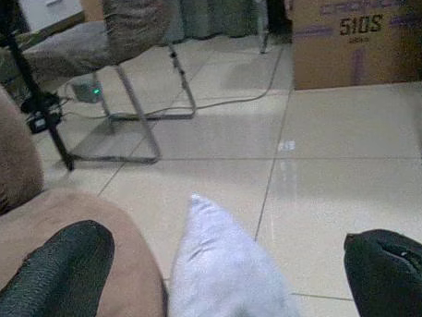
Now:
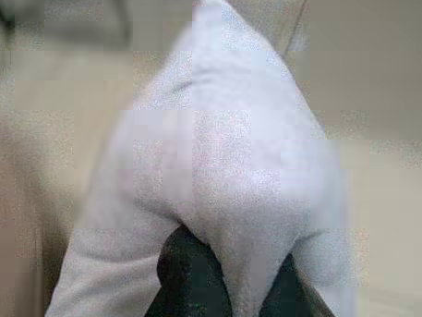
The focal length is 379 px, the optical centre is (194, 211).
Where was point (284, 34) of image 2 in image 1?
[269, 145]
